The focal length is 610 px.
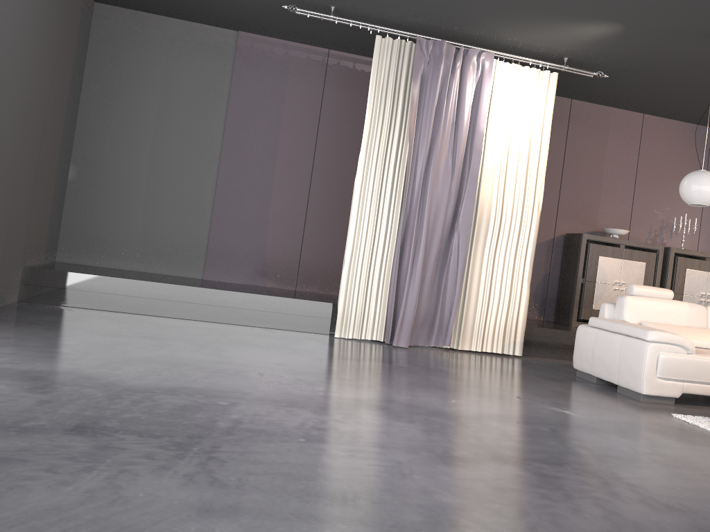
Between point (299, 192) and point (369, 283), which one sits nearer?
point (369, 283)

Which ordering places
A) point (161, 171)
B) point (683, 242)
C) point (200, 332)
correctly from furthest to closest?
point (683, 242) → point (161, 171) → point (200, 332)

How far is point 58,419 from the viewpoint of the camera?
2.38 metres

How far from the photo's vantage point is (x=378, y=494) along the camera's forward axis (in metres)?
2.06

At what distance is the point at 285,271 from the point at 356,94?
2.13m

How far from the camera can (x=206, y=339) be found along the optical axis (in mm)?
4643

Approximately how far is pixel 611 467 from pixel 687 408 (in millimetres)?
2171

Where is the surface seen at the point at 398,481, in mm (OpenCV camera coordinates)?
(156, 884, 2205)

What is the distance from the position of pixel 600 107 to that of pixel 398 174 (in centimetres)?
326

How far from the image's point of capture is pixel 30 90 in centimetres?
481

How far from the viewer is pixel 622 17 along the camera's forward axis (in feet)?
16.5

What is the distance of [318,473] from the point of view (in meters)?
2.18

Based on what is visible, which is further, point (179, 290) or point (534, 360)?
point (534, 360)

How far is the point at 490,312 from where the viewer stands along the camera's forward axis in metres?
5.97

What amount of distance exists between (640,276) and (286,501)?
20.8 ft

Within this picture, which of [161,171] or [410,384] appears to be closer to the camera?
[410,384]

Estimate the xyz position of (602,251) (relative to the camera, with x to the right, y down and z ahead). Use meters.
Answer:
(2.85, 0.18, 7.05)

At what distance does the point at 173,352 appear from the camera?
397cm

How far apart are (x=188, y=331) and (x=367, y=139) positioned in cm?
236

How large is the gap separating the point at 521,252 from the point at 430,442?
362cm

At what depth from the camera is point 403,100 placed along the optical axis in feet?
19.0

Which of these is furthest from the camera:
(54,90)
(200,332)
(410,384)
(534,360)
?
(534,360)

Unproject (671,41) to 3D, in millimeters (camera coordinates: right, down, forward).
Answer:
(2766, -1695, 5366)
